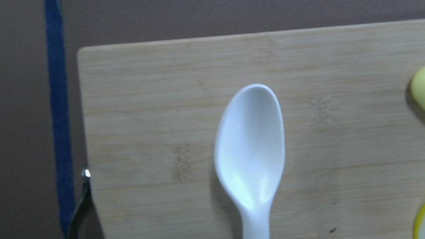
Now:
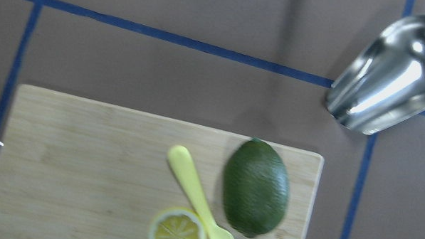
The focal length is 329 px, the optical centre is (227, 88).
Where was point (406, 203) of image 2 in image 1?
out of view
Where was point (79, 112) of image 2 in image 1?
[210, 64]
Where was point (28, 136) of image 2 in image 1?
[134, 142]
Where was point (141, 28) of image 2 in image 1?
out of view
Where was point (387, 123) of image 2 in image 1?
out of view
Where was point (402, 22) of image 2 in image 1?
out of view
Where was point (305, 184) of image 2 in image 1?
out of view
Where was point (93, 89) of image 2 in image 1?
[214, 19]
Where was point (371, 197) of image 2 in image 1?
out of view
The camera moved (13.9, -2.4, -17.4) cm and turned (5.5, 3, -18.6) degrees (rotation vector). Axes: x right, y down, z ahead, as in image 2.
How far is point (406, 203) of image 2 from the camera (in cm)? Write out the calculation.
Match in image 1: out of view, so can't triangulate
Estimated depth ≈ 37.8 cm
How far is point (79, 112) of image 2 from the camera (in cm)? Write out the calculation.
Match in image 1: (210, 64)
Lens distortion: small
Without the rotation = (210, 64) rotated by (-5.5, -3, 18.6) degrees = (197, 88)
Parallax in x = 197 − 79 = 118 px
Pixels from centre = 197 − 227 = -30 px
Depth = (focal length × move right − pixels from centre × move ahead) ÷ parallax = (329 × 13.9 − (-30) × (-17.4)) ÷ 118 = (4573.1 − 522) ÷ 118 = 4051.1 ÷ 118 = 34.3 cm
